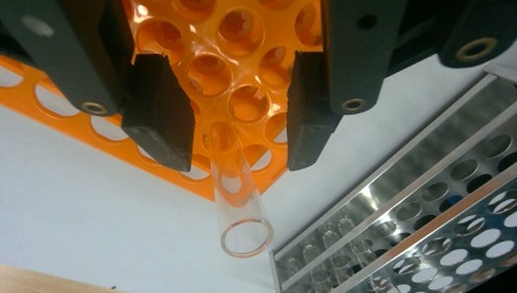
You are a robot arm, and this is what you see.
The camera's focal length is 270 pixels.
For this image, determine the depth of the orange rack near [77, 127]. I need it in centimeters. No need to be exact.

12 cm

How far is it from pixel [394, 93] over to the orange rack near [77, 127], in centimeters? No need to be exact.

19 cm

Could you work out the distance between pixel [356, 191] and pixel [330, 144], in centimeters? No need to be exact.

5 cm

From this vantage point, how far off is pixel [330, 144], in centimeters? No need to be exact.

21 cm

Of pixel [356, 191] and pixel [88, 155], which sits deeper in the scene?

Pixel [356, 191]

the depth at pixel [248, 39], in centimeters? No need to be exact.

11 cm

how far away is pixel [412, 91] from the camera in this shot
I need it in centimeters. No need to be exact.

19 cm

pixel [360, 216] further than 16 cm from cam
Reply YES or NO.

YES

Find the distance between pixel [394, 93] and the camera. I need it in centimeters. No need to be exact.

19 cm

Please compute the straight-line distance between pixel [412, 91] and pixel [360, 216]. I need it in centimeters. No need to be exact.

10 cm

